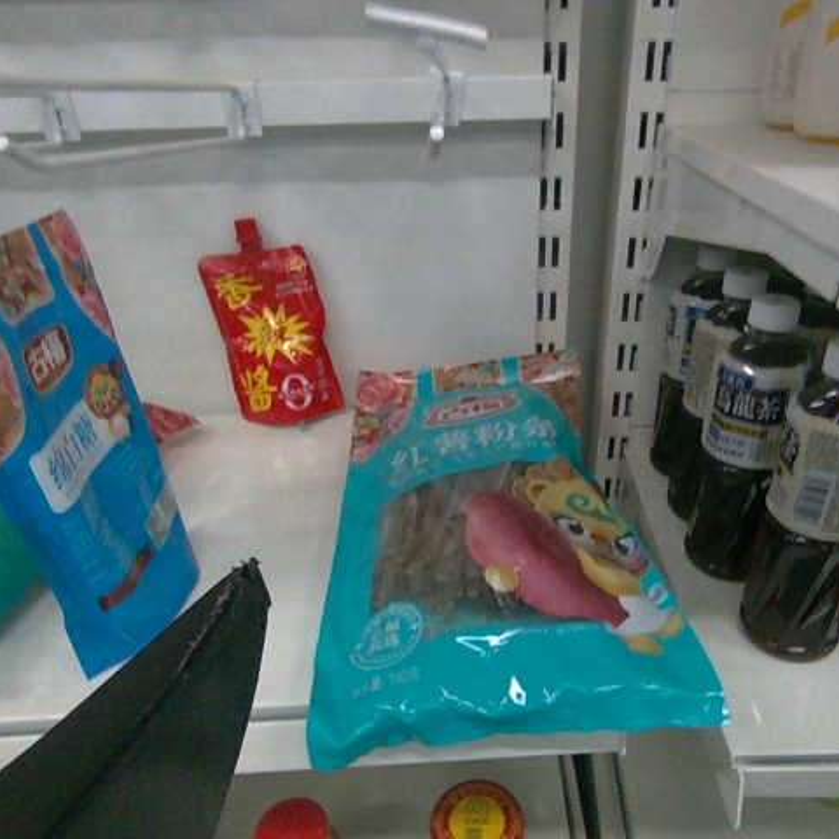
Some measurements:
| gap fingertips the teal snack bag at x=507, y=560 | 29.8 cm |
| sideways offset of the blue bag at x=62, y=422 from fingertips | 21.9 cm left |
| sensor-to-blue bag at x=62, y=422 distance | 34.8 cm |
